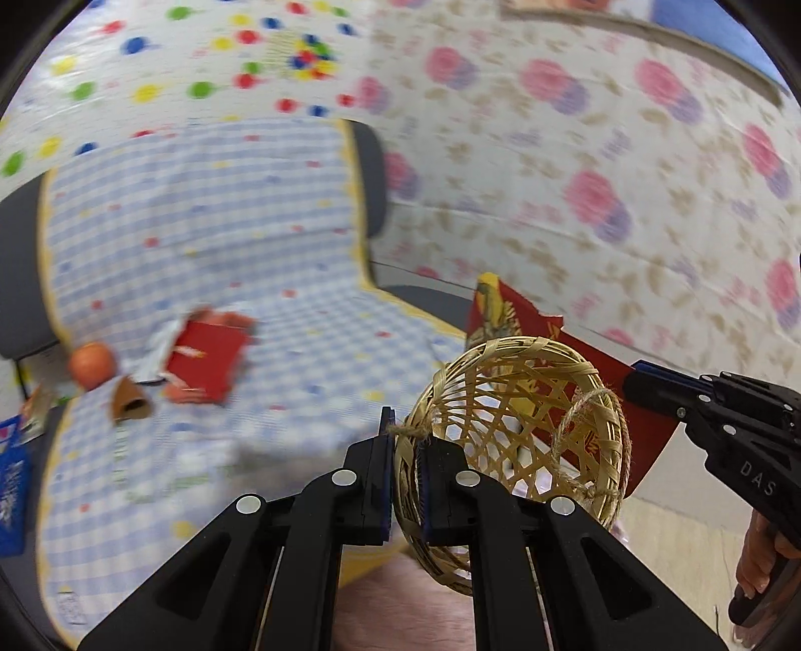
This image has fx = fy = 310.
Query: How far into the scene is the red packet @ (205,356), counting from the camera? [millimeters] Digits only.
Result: 262
